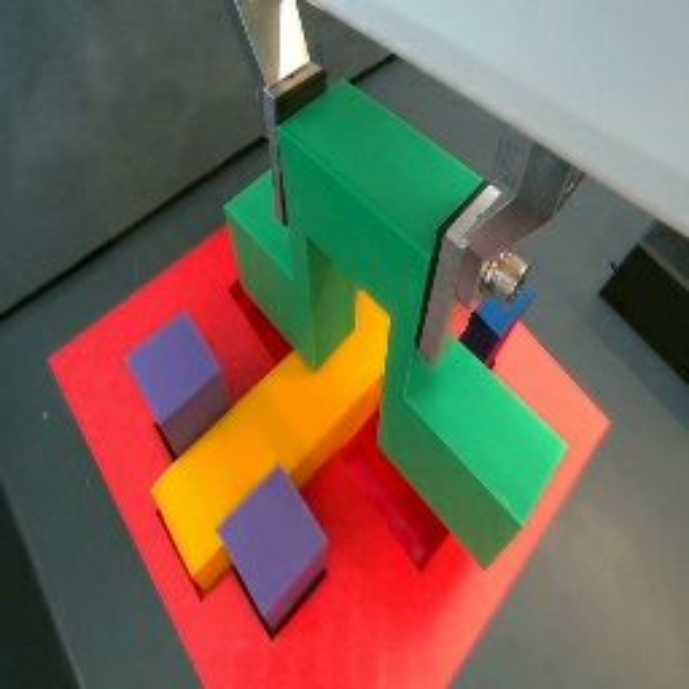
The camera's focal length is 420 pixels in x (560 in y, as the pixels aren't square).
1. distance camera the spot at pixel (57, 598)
Roughly 23.6cm.
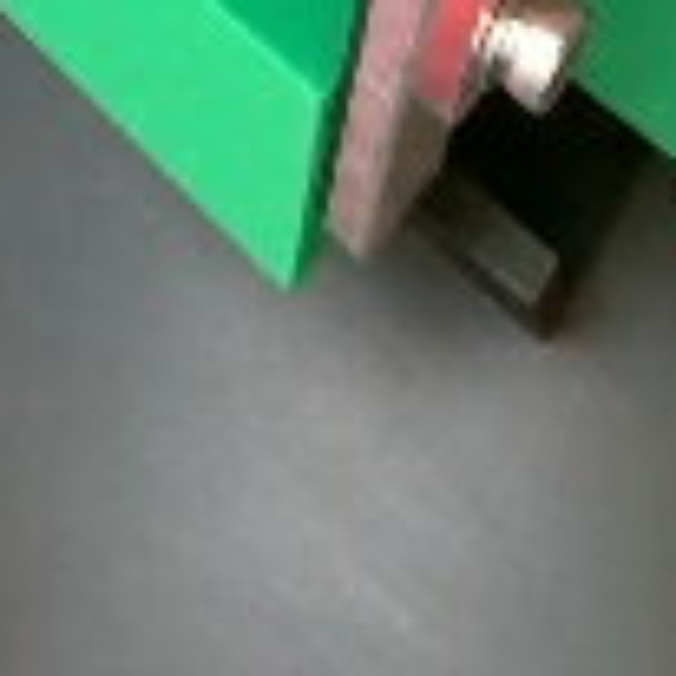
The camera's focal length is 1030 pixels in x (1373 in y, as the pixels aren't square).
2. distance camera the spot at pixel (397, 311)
Roughly 21.3cm.
